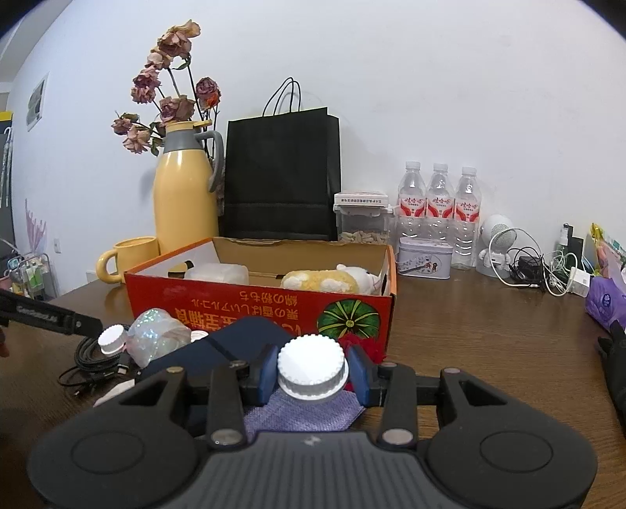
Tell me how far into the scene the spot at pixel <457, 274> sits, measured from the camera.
544 mm
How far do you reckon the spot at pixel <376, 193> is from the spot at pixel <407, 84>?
285 mm
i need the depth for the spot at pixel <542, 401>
187 mm
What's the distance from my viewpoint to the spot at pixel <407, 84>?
528 mm
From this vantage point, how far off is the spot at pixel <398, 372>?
91 mm
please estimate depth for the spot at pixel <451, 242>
568 mm
